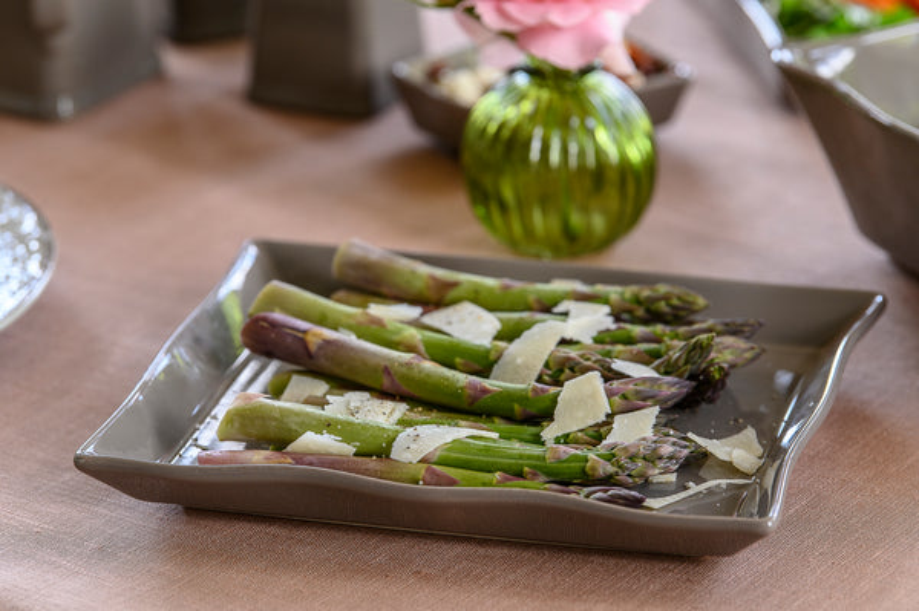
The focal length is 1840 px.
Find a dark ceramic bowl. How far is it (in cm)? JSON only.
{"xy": [457, 112], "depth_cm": 86.4}
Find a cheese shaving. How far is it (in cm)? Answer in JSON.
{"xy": [691, 492], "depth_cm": 59.3}
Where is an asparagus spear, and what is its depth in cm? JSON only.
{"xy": [466, 349], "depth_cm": 65.2}
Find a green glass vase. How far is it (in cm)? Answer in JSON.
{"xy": [558, 160], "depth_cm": 76.0}
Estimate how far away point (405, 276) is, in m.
0.704
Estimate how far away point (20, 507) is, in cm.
62.0
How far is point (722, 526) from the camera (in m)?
0.561
